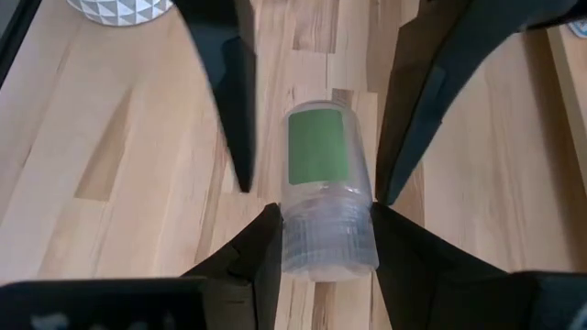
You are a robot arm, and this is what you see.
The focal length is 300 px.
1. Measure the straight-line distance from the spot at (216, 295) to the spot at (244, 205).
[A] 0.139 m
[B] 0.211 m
[B]
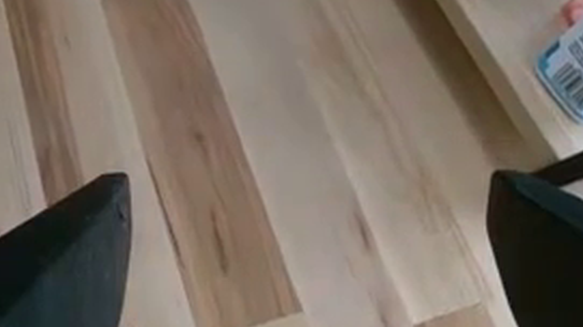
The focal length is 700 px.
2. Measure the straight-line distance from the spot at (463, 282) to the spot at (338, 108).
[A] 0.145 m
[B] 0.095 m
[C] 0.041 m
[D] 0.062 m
[B]
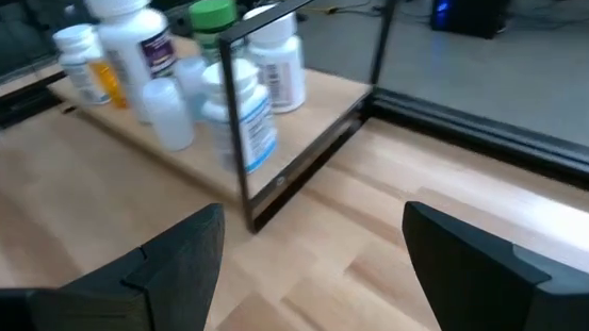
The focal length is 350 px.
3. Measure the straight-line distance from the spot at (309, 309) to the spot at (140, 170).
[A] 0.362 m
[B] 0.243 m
[B]
